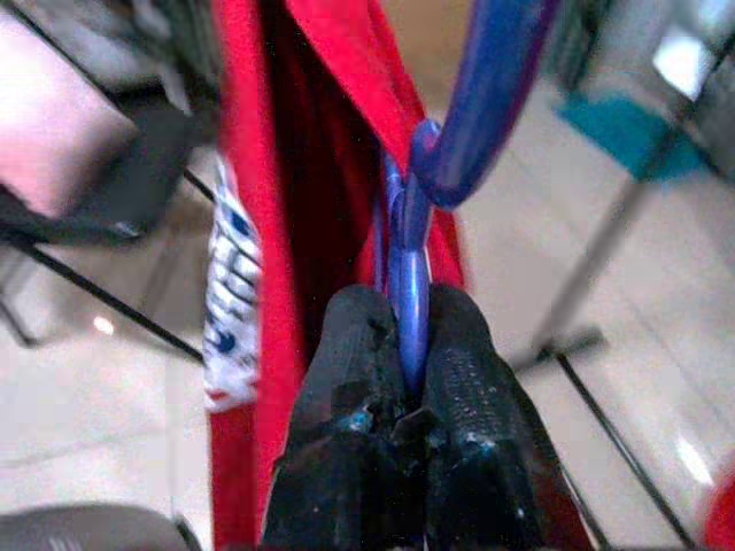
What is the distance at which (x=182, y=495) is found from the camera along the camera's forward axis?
0.86 m

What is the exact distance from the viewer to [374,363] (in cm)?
6.8

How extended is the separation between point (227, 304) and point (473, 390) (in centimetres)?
15.4

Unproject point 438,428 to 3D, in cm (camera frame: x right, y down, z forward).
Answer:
(1.0, 2.1, 6.2)

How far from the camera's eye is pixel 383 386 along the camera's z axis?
6.5 cm

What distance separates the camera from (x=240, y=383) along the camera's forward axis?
215 millimetres

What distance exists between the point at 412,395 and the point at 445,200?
0.03 m

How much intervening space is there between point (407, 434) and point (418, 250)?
29 mm

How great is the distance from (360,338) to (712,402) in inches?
49.17

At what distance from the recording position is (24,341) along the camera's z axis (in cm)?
108.2

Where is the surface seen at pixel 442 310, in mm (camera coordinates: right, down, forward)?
(13, 7, 82)

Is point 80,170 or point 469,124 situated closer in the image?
point 469,124

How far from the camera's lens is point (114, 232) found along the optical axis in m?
0.80

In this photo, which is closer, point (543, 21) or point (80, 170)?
point (543, 21)

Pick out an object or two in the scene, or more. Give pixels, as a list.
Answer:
- blue hanger (416, 248)

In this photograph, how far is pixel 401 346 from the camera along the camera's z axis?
0.242ft

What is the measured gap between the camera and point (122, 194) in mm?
829

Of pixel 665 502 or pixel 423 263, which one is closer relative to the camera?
pixel 423 263
